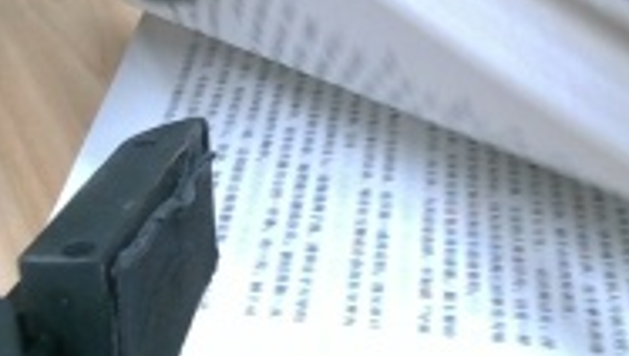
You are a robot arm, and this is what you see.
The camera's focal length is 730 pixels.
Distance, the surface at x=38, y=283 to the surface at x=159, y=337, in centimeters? Looks like 1.6 centimeters.
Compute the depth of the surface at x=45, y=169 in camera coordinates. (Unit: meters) Depth: 0.241 meters.
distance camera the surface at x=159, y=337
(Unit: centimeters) The surface at x=159, y=337 sits about 7.8 centimeters away.
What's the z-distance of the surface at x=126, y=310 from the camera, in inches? The depth is 2.7 inches.
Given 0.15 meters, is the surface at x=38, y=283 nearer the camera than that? yes
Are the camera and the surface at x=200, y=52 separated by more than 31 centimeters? no
